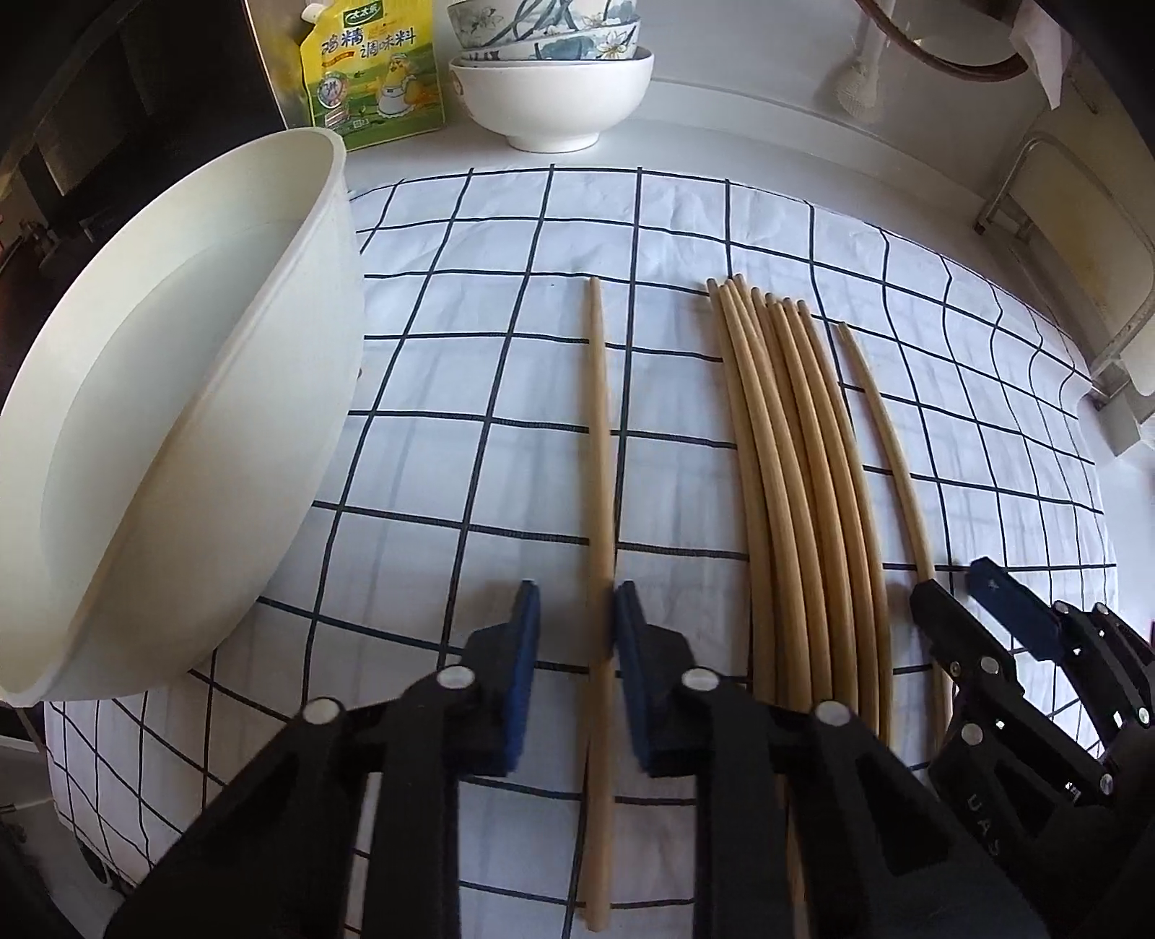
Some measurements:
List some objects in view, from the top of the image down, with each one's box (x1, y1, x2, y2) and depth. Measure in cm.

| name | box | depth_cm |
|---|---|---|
| wooden chopstick | [581, 277, 616, 932] | 14.4 |
| wooden chopstick | [707, 280, 777, 704] | 12.8 |
| wooden chopstick | [714, 282, 812, 711] | 14.8 |

